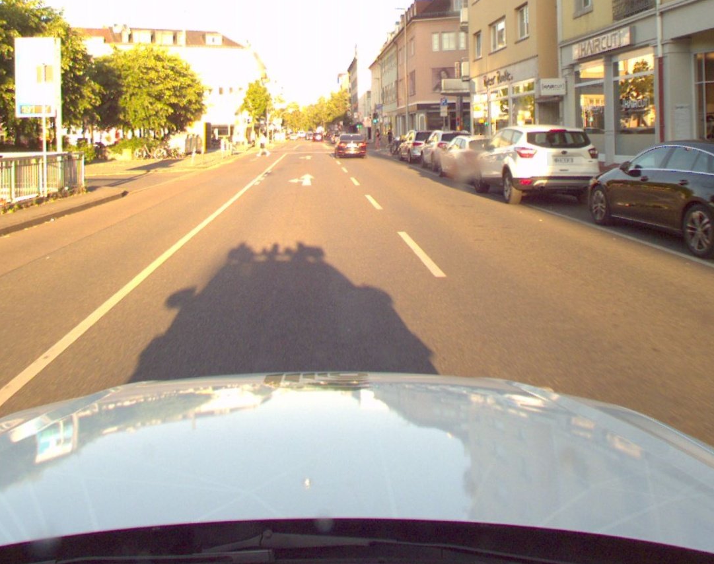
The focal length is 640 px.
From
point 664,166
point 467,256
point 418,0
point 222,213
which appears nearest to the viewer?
point 467,256

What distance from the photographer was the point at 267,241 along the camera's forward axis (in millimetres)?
9102

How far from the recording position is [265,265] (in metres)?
7.51

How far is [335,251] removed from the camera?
8.44 metres

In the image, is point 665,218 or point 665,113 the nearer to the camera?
point 665,218

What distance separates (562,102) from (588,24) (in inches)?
191

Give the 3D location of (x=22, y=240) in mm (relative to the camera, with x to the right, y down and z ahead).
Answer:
(-5200, -618, 9667)

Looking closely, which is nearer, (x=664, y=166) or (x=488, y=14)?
(x=664, y=166)

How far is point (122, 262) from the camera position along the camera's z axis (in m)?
7.81

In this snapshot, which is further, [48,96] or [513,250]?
[48,96]

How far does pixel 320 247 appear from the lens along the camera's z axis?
8.57 metres

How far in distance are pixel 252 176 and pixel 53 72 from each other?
33.9ft

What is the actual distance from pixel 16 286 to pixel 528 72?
2421 cm

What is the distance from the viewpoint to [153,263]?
7.59 metres

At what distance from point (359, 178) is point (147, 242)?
40.5 feet

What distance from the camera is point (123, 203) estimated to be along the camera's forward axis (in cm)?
1508

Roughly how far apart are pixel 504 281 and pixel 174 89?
37537 mm

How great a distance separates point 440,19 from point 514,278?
166 ft

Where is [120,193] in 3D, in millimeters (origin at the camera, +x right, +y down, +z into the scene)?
(-6433, -2324, 16849)

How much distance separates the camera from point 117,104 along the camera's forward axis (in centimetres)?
3549

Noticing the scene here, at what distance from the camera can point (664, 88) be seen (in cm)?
1649

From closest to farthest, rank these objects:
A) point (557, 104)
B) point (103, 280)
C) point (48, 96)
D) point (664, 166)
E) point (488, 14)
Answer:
1. point (103, 280)
2. point (664, 166)
3. point (48, 96)
4. point (557, 104)
5. point (488, 14)

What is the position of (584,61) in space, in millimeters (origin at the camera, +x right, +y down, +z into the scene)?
(7787, -7435, 21580)
